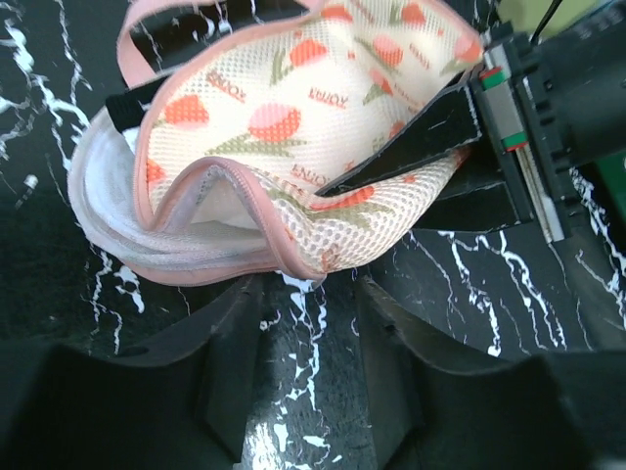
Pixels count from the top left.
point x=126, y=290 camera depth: 20.3 centimeters
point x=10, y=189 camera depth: 19.8 centimeters
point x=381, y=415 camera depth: 9.1 centimeters
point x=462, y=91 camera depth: 13.8 centimeters
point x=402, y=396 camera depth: 7.1 centimeters
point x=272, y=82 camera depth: 20.5 centimeters
